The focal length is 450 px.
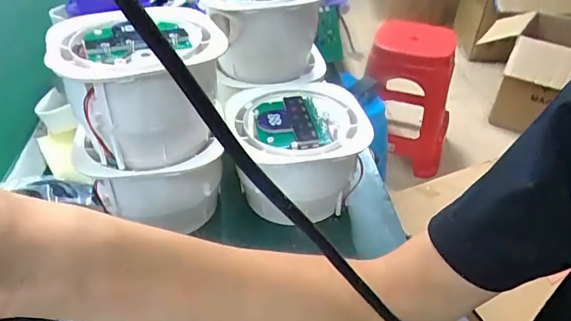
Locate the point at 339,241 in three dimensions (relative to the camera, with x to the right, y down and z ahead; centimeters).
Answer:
(5.5, 8.2, 46.0)

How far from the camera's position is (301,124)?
0.45 metres

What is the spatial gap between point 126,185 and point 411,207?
95.4 cm

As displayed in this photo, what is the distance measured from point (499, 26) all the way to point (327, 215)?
1.88 meters

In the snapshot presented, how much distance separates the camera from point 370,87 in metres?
1.27

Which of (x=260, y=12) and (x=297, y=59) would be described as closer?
(x=260, y=12)

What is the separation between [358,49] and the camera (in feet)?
8.27

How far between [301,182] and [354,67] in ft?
7.17

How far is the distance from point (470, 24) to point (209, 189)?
8.136ft

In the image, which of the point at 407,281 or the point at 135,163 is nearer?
the point at 407,281

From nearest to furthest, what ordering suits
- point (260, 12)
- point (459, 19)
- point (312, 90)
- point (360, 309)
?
point (360, 309) < point (260, 12) < point (312, 90) < point (459, 19)

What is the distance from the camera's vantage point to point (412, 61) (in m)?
1.54

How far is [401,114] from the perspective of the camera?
195.7 centimetres

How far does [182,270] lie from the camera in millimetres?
210

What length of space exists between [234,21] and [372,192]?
9.35 inches

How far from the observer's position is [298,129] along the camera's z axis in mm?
443

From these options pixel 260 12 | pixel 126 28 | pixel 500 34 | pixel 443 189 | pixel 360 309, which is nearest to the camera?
pixel 360 309

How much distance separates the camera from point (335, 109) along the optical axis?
0.47m

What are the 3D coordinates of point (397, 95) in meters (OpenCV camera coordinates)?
(0.519, -0.303, 2.097)

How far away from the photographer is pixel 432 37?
1668 mm

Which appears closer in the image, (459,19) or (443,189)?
(443,189)

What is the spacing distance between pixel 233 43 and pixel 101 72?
0.18 m

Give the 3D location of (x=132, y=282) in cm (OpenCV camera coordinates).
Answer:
(-6.6, 5.3, 19.5)
